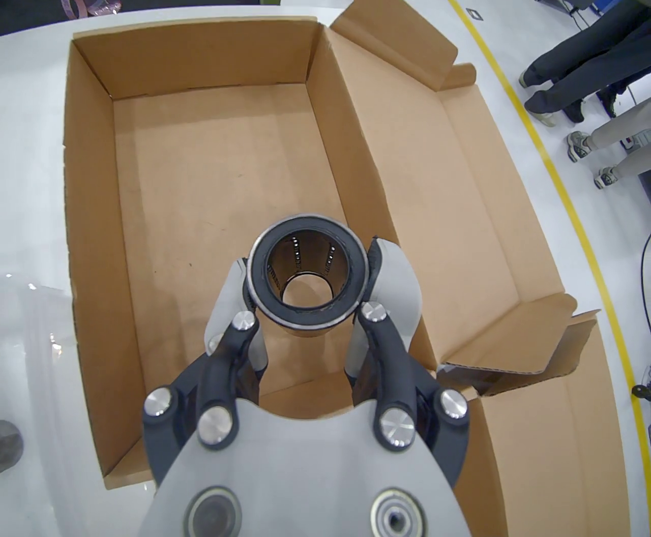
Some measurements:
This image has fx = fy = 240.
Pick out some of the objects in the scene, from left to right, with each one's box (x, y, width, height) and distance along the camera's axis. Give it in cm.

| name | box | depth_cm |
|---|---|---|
| open cardboard box | [65, 0, 513, 488] | 23.3 |
| gray sneaker | [527, 110, 29, 17] | 132.4 |

